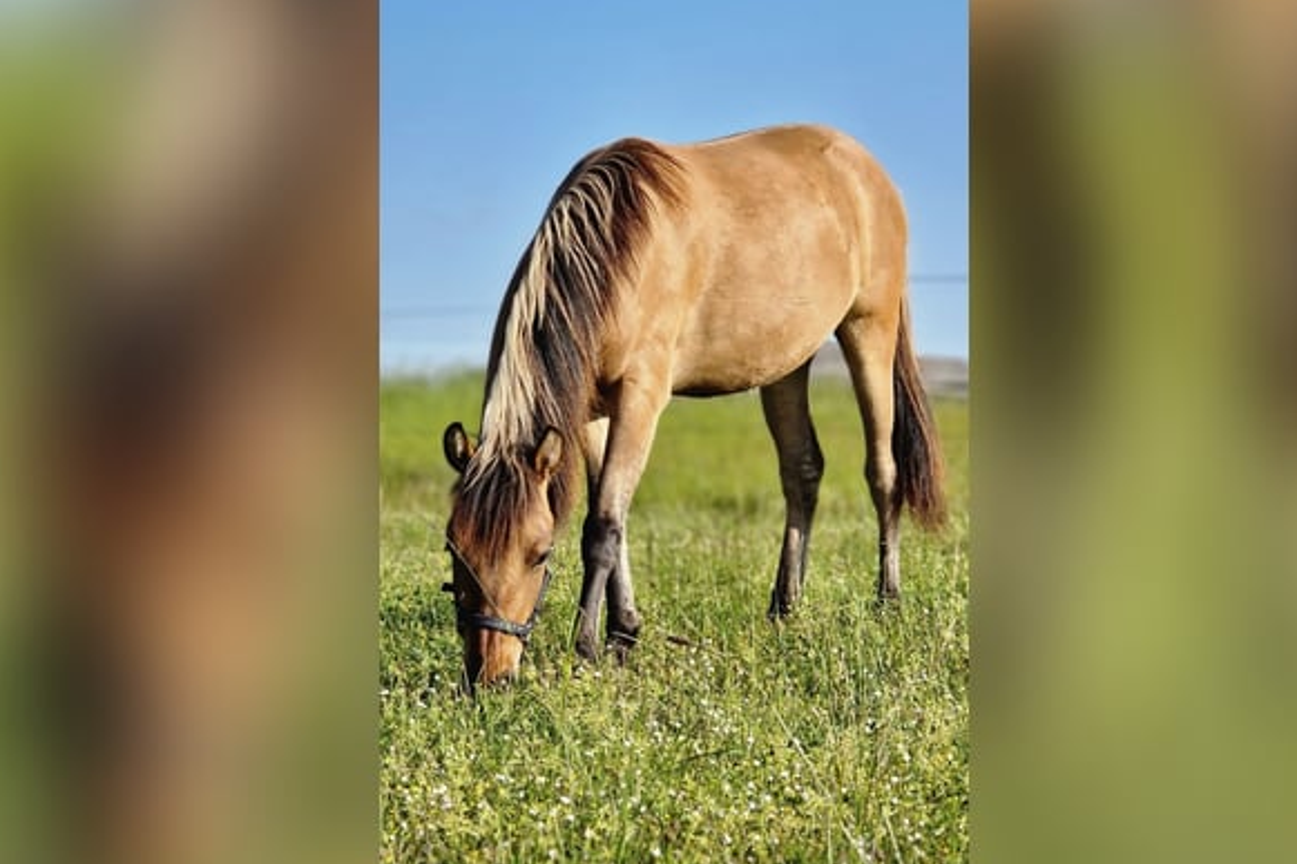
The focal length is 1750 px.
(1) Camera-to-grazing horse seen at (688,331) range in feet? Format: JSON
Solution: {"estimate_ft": 15.3}
